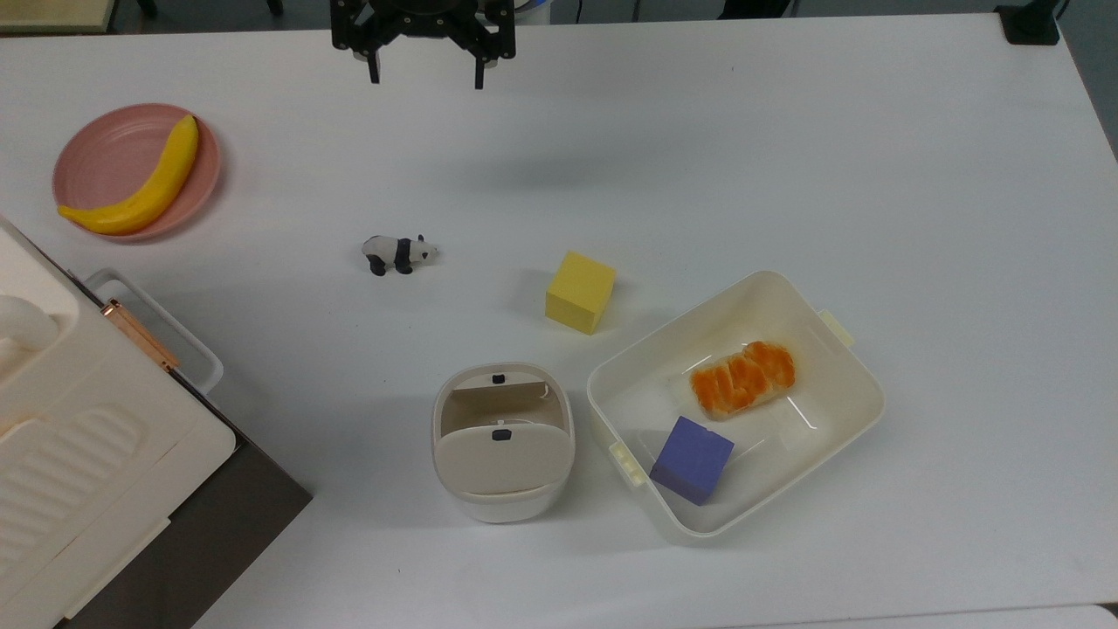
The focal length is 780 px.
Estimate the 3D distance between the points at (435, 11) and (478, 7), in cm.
5.1
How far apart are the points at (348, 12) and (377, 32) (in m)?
0.028
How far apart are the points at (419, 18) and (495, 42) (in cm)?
7.1
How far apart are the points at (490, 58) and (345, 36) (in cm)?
11.9
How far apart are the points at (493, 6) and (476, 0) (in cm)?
1.4
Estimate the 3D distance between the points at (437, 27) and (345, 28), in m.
0.075
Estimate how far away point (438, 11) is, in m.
0.581
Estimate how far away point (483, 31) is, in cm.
66.1
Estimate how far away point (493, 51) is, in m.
0.663
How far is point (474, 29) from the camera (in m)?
0.649
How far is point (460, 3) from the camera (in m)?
0.607
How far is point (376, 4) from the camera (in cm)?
60.4
